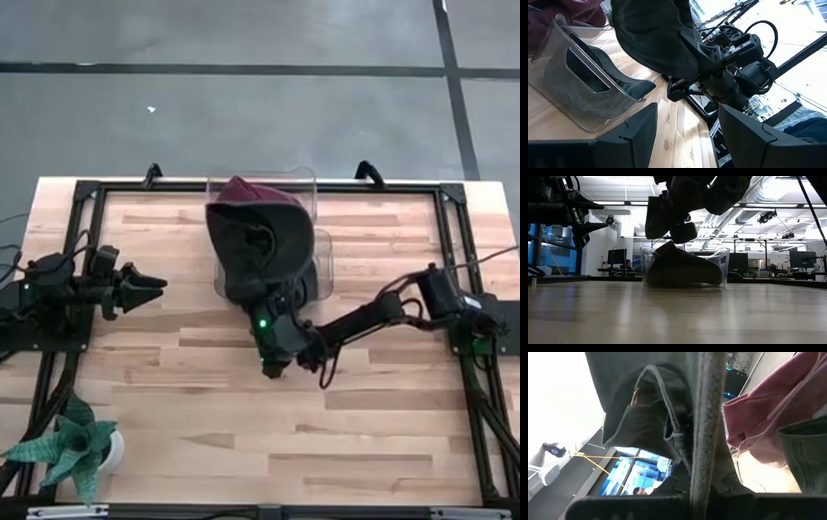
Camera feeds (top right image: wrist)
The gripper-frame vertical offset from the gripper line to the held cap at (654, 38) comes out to 4.6 cm up.
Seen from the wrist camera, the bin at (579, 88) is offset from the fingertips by 15.4 cm left.
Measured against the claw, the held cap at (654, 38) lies left.
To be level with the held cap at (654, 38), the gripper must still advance 11.9 cm.
